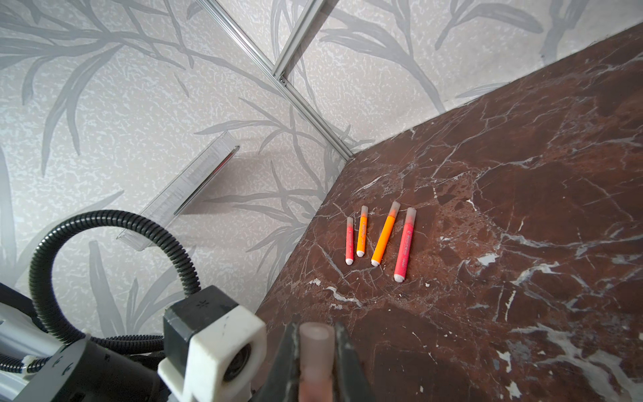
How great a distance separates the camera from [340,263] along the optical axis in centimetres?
49.4

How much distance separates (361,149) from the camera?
2.872 ft

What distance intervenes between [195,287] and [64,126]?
712 millimetres

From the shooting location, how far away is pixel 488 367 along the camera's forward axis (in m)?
0.213

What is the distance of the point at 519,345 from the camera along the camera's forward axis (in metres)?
0.207

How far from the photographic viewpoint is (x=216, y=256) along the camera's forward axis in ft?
2.272

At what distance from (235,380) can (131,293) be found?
0.667 metres

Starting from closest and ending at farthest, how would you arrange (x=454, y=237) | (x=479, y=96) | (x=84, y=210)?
(x=454, y=237) → (x=479, y=96) → (x=84, y=210)

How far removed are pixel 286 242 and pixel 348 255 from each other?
1.206 ft

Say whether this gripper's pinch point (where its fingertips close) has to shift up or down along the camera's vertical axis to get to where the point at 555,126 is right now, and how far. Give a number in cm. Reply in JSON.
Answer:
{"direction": "up", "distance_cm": 14.9}

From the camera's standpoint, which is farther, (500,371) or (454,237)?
(454,237)

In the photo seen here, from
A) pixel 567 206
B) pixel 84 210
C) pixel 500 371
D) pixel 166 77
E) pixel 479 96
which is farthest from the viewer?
pixel 166 77

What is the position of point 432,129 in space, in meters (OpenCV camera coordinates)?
(0.290, -0.167, 0.548)

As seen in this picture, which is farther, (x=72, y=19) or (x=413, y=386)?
(x=72, y=19)

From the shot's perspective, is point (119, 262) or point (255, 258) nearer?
point (119, 262)

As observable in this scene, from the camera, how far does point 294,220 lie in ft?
2.684

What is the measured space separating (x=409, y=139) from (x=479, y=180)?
11.04 inches

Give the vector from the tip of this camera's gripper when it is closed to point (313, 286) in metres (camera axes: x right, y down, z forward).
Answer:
(0.001, 0.129, 0.425)

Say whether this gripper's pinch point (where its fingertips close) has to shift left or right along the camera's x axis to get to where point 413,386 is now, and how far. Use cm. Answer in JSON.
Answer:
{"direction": "right", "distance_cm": 11.3}

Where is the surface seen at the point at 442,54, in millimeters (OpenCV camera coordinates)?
(288, -309, 503)

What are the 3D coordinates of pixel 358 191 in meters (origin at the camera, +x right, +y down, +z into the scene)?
(0.130, -0.030, 0.649)

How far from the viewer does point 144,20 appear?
2.140ft

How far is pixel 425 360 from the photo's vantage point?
0.257 m

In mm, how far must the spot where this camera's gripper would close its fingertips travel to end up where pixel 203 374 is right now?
52

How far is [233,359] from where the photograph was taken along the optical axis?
0.351 feet

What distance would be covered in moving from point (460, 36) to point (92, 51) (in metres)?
0.891

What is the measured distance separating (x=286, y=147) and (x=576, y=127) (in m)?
0.698
